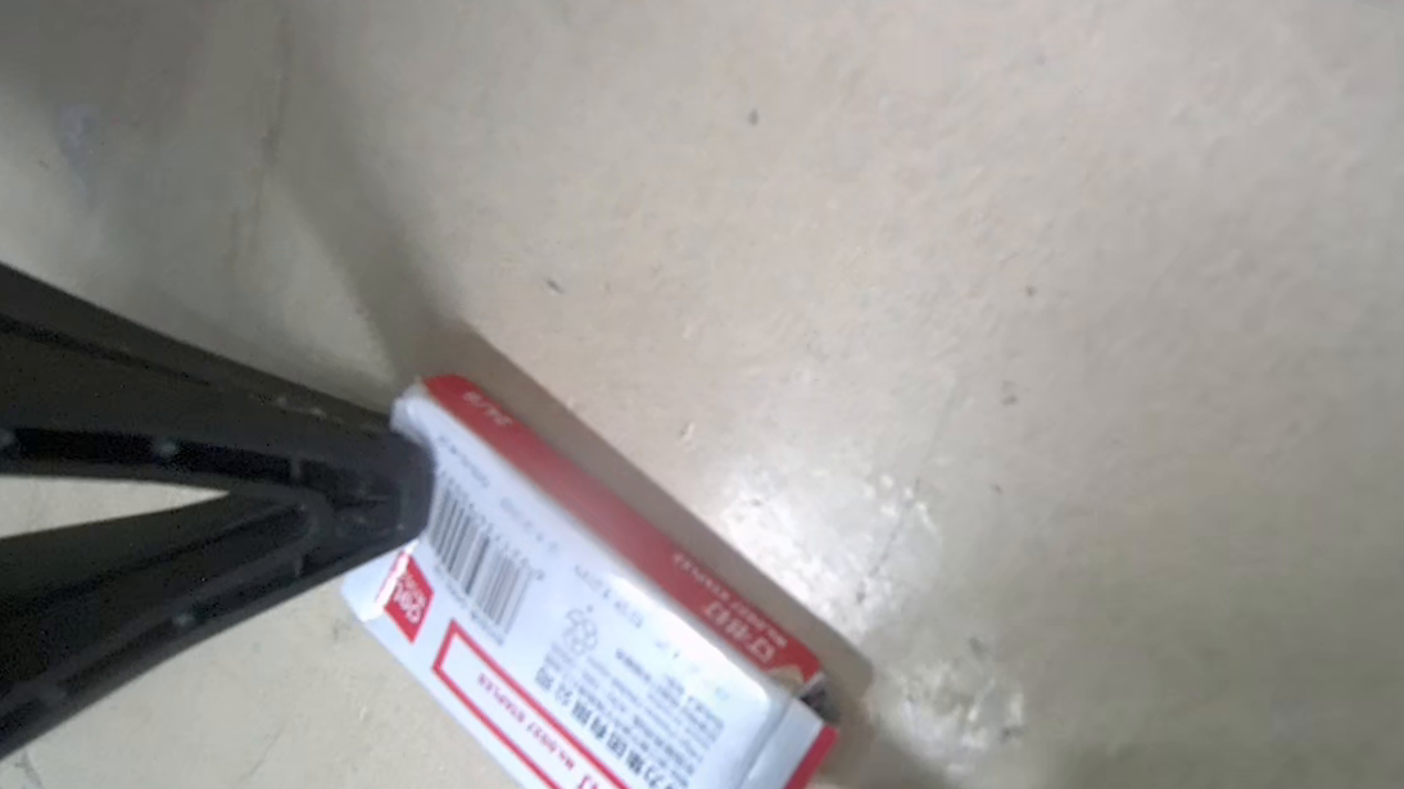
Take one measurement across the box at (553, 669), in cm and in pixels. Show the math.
Actual size: about 4.2 cm
Edges: (487, 752), (661, 534)
Size in pixels = sqrt((661 - 487)^2 + (752 - 534)^2) = 279 px
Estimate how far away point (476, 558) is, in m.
0.127
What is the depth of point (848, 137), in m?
0.104
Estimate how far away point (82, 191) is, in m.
0.169
